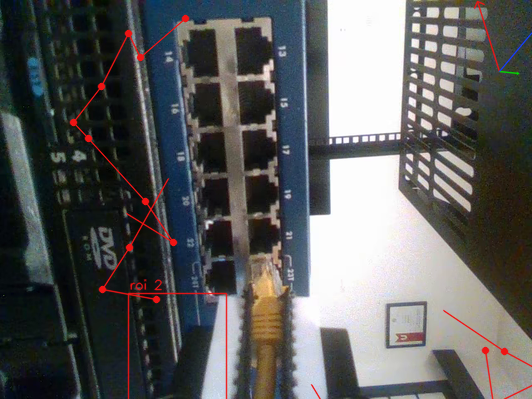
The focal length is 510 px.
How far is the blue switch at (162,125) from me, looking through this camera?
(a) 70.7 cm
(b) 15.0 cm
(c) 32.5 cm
(b) 15.0 cm

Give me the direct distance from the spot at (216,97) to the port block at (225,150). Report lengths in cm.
1.6 cm

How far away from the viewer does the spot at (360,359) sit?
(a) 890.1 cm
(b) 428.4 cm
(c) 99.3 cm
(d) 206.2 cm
(b) 428.4 cm

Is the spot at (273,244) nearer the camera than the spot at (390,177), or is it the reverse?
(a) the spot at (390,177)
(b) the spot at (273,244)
(b) the spot at (273,244)

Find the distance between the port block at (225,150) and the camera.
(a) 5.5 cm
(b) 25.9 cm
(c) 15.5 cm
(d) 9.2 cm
(c) 15.5 cm

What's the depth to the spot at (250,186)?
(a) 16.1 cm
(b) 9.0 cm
(a) 16.1 cm

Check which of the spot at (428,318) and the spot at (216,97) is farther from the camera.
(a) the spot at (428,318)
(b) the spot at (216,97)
(a) the spot at (428,318)

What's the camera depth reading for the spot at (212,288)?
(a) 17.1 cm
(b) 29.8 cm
(a) 17.1 cm

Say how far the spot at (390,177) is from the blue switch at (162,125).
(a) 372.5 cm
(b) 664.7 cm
(a) 372.5 cm

